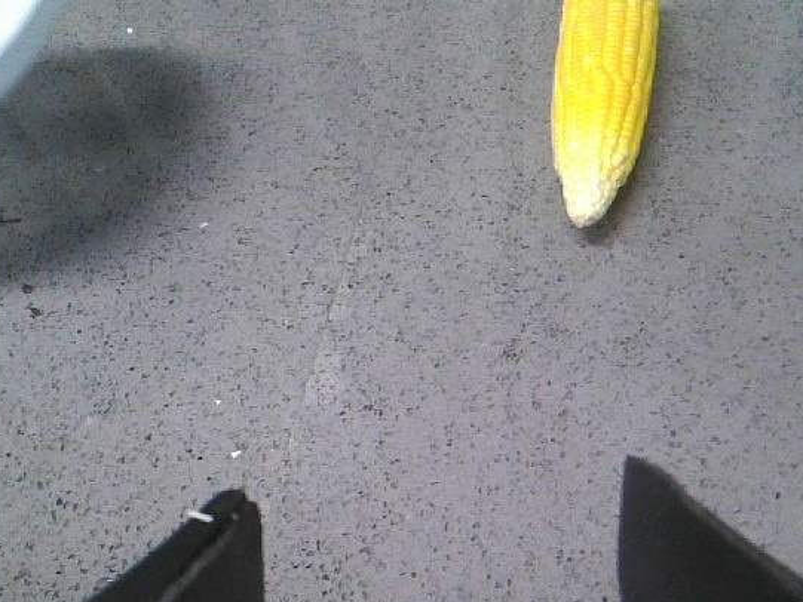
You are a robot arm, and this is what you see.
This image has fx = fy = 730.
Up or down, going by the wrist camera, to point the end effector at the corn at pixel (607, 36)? up
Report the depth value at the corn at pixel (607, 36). ~35.9 centimeters
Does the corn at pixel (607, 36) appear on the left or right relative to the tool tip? right
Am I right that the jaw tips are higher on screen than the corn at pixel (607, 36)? no
